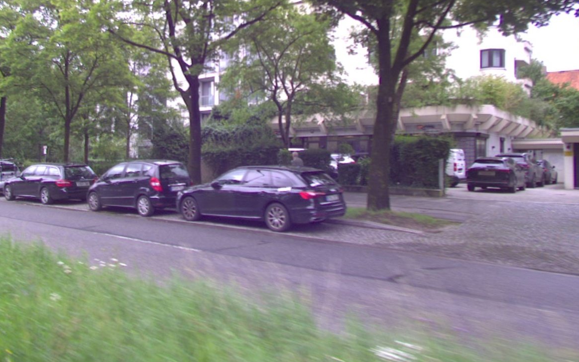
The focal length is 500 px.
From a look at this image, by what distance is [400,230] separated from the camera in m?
11.7

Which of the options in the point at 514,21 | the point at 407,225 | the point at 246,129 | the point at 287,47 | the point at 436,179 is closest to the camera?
the point at 407,225

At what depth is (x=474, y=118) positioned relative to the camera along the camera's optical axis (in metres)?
27.8

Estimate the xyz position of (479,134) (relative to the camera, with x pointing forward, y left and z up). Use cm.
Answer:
(2934, -1048, 261)

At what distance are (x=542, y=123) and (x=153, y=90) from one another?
28816 millimetres

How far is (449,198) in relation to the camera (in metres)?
18.6

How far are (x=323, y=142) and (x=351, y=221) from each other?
838 inches

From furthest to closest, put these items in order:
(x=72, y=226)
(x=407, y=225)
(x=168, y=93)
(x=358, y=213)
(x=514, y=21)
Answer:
(x=168, y=93), (x=514, y=21), (x=358, y=213), (x=407, y=225), (x=72, y=226)

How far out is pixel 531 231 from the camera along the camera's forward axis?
12.2m

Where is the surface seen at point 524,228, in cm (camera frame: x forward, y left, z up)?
(1250, -539, -104)

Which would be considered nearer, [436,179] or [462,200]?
[462,200]

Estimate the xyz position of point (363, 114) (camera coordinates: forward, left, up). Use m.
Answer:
(30.85, -4.42, 3.95)

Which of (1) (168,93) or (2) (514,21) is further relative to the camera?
(1) (168,93)

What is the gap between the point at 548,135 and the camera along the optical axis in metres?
42.9

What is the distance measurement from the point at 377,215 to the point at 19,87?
17.4 meters

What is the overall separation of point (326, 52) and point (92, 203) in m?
13.1

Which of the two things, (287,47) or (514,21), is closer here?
(514,21)

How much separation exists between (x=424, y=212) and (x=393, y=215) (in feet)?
7.37

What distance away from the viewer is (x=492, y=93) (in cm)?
2941

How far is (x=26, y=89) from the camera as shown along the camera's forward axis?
2520 cm

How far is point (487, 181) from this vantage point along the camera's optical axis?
2159cm

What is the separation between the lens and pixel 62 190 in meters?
16.7

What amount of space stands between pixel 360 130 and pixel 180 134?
36.6 ft
